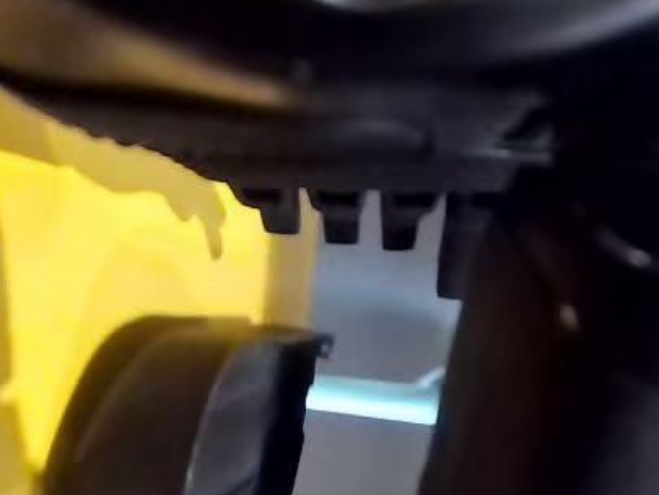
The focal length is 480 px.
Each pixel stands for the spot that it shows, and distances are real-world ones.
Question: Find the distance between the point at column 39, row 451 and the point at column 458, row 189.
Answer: Roughly 14.2 cm.

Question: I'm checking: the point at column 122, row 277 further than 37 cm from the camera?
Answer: No.

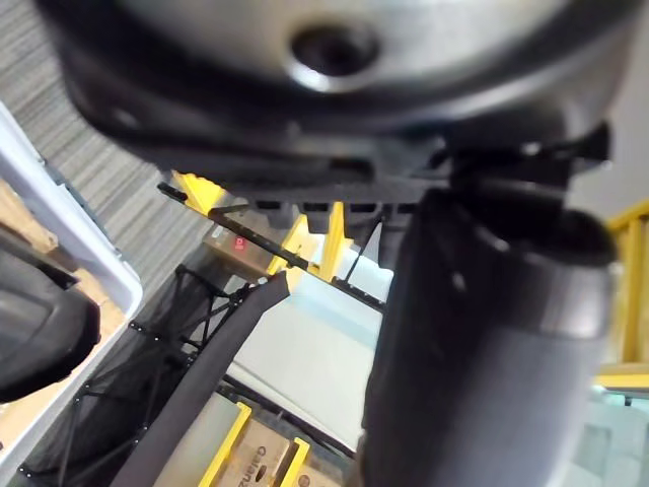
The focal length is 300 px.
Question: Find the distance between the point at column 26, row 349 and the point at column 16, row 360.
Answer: Roughly 1.4 cm.

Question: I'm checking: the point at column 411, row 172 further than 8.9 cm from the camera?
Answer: No.

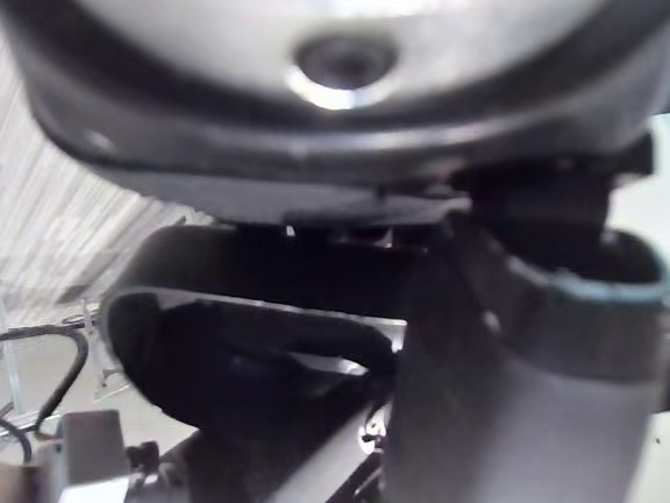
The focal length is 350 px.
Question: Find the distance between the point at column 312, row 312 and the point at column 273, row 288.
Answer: Roughly 1.3 cm.

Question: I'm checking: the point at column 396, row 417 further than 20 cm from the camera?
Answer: No.

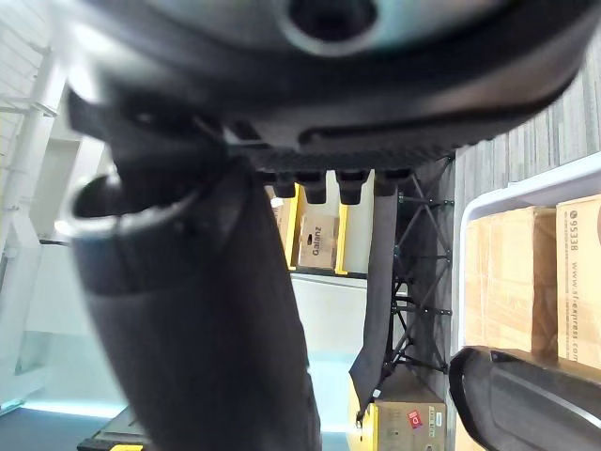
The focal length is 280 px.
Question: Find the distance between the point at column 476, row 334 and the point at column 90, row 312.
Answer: Roughly 49.1 cm.

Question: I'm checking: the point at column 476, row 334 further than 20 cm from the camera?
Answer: Yes.

